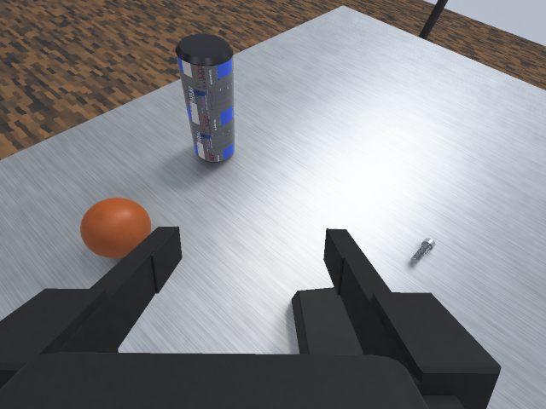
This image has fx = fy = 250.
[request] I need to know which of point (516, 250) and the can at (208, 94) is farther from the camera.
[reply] It would be point (516, 250).
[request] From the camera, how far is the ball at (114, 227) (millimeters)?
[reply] I'd estimate 213 mm.
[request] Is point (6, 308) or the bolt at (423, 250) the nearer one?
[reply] It's point (6, 308).
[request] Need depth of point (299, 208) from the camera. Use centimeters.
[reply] Its depth is about 30.9 cm.
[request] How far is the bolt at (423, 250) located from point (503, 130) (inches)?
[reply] Approximately 13.6 in.
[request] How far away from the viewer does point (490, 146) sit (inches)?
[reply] Roughly 16.6 in from the viewpoint.
